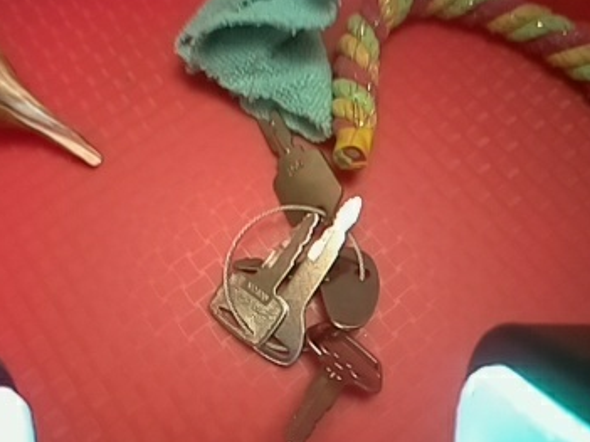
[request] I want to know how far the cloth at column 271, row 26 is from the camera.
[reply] 0.204 meters
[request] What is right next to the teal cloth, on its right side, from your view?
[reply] The end of the multicoloured rope
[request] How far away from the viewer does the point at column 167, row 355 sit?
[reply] 0.190 meters
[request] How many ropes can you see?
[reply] One
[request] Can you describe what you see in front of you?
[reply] A bunch of keys on a wire ring lies on a red textured surface, near a teal cloth, a colourful twisted rope and part of a shiny metallic object.
